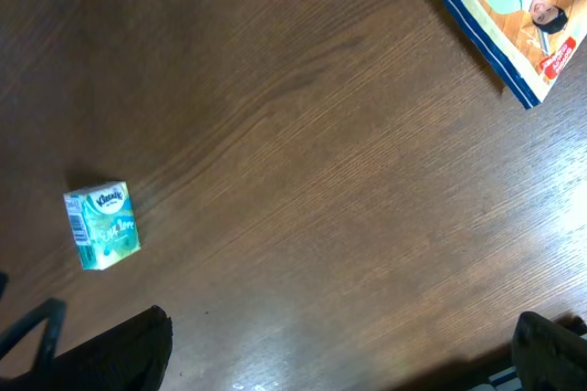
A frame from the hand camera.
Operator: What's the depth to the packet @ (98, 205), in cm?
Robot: It's 32.9 cm away.
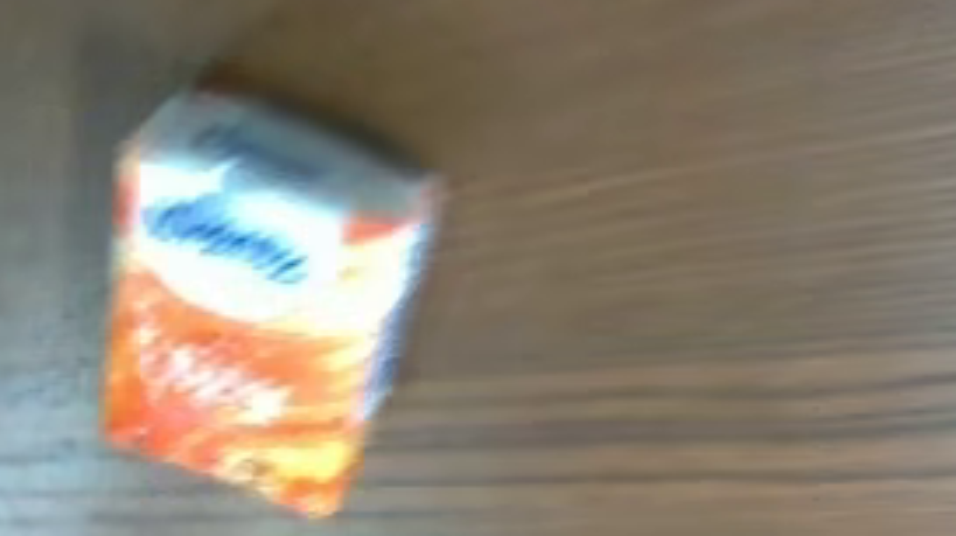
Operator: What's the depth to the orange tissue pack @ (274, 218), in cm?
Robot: It's 20.0 cm away.
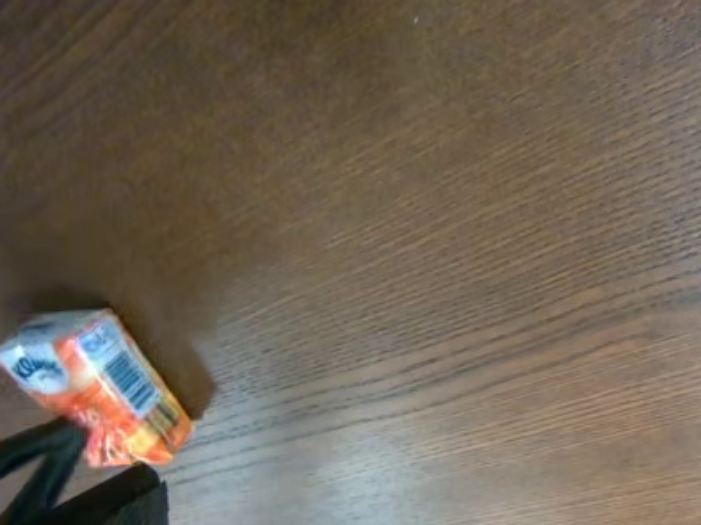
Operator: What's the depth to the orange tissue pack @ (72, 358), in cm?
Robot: It's 23.8 cm away.
